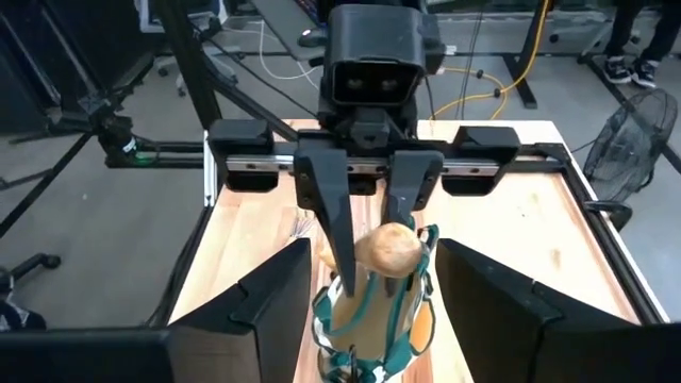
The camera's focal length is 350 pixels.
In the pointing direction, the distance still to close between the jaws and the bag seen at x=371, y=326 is 20 centimeters.
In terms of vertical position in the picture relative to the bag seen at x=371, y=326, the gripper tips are further up.
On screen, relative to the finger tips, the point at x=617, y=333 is lower.
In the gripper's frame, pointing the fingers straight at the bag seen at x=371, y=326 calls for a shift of 1 centimeter right and 20 centimeters down.
